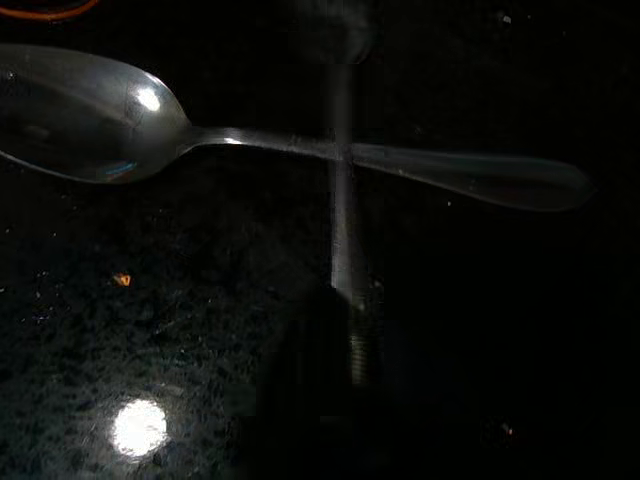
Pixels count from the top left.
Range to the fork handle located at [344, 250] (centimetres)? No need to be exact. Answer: Approx. 12 cm.
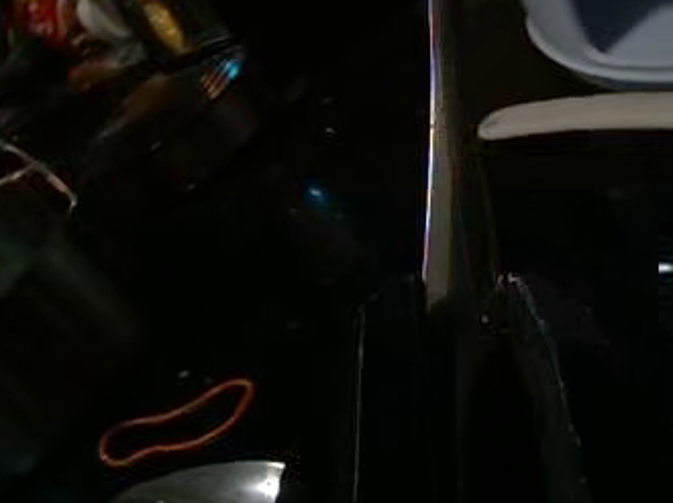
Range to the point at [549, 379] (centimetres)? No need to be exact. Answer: Approx. 8 cm.
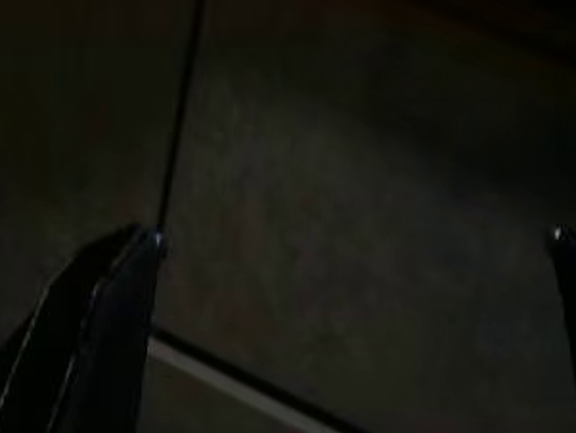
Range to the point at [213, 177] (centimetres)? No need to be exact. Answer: Approx. 24 cm.
